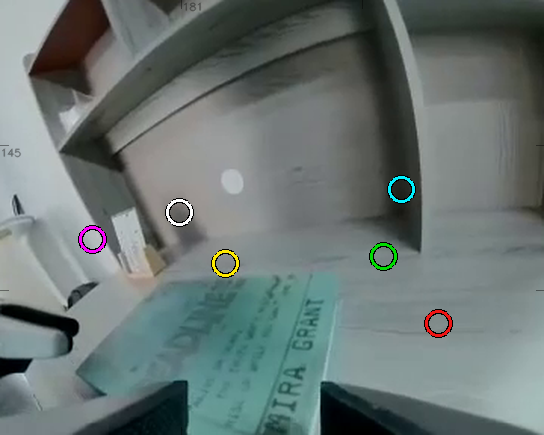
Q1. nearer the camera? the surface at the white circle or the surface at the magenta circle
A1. the surface at the white circle

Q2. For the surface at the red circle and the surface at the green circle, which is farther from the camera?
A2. the surface at the green circle

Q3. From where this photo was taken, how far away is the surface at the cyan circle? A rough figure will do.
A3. 35 cm

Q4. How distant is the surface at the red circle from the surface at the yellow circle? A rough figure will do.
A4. 31 cm

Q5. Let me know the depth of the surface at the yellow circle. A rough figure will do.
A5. 37 cm

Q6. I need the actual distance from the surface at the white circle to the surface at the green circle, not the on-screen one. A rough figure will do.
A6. 44 cm

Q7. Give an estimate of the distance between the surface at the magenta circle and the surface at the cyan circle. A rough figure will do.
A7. 96 cm

